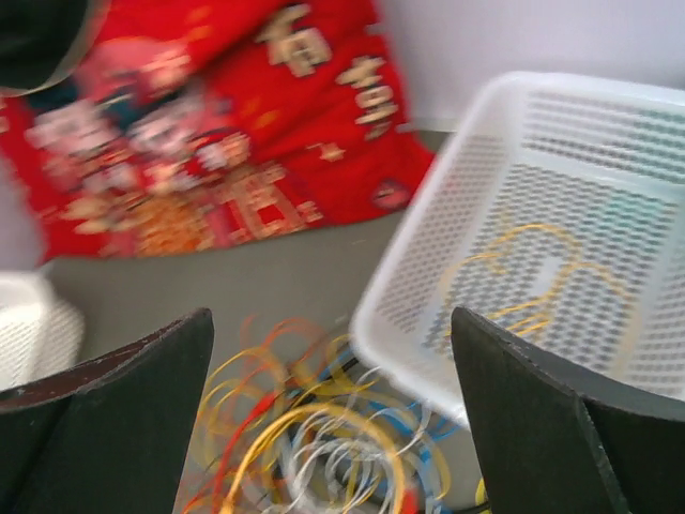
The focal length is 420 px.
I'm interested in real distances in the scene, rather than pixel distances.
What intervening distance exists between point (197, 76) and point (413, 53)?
283 mm

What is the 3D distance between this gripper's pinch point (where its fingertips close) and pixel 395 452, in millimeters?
334

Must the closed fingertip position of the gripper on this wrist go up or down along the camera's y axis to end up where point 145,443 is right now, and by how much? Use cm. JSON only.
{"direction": "down", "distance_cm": 2.2}

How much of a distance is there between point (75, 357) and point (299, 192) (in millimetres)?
404

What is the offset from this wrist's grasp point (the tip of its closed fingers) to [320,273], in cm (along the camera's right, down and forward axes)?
(-2.5, -0.3, 40.9)

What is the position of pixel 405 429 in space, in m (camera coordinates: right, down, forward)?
(0.067, 0.181, 0.447)

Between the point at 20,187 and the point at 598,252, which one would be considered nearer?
the point at 598,252

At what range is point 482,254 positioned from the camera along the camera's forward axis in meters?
0.490

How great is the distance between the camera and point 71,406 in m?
0.069

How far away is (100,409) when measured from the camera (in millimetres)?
77

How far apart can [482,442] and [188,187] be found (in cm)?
46.6

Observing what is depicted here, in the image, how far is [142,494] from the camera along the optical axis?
0.094 meters

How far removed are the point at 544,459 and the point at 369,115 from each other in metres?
0.441

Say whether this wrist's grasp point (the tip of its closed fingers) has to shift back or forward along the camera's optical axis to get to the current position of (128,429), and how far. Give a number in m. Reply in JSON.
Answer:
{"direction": "back", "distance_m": 0.062}

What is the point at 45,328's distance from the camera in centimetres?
53.5

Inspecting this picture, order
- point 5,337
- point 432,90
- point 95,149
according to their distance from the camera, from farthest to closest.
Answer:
1. point 5,337
2. point 432,90
3. point 95,149

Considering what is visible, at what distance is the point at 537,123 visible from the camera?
1.562 ft

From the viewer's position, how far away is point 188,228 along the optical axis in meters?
0.606

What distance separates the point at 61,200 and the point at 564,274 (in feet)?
2.228

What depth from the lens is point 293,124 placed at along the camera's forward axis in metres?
0.454

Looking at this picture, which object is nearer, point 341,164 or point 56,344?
point 341,164

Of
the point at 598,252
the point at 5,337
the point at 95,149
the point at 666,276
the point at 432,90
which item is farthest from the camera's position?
the point at 5,337

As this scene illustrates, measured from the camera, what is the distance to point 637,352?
389mm

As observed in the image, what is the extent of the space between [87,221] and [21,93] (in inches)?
7.21

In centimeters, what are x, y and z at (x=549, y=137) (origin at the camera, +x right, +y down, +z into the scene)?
(24.0, -14.2, 48.1)

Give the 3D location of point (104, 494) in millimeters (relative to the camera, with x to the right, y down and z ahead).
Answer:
(-45, 44, 79)

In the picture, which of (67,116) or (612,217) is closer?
(612,217)
